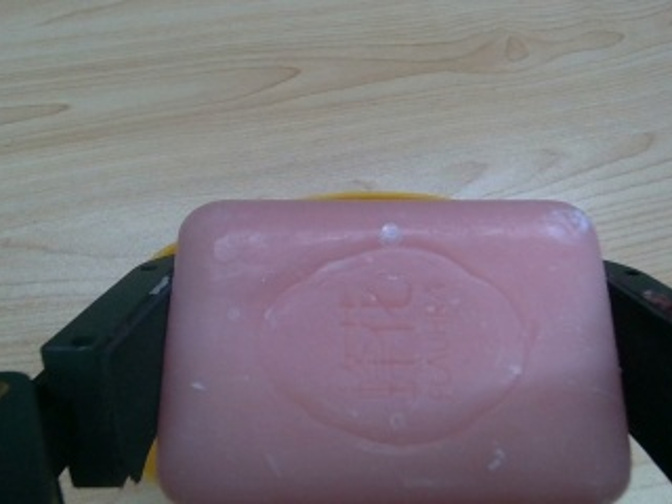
depth from camera for the surface at (x=3, y=45) Answer: 0.199m
Depth of the pink soap bar located at (x=395, y=358) from the viewer? Answer: 0.070m
Estimate how far from the lens the surface at (x=614, y=74) is. Answer: 0.219m
The surface at (x=131, y=259) is how far from the camera? Answer: 0.170m
Camera distance of the surface at (x=150, y=160)? Answer: 0.185m
